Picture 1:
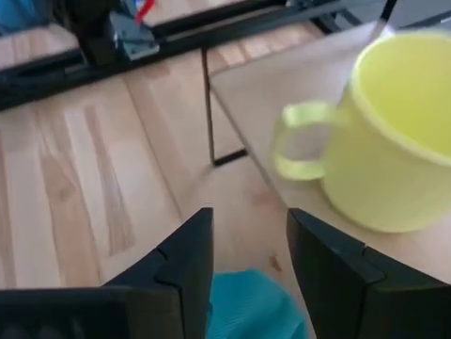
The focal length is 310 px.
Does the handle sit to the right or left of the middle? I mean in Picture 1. right
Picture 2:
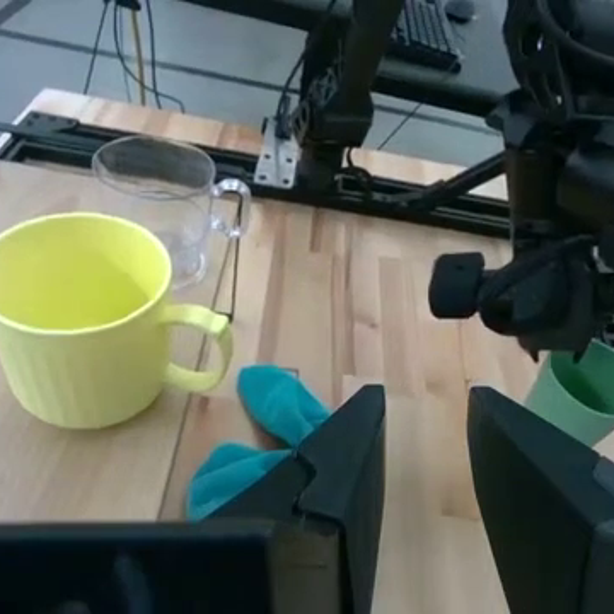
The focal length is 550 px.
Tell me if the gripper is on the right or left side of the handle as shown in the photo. right
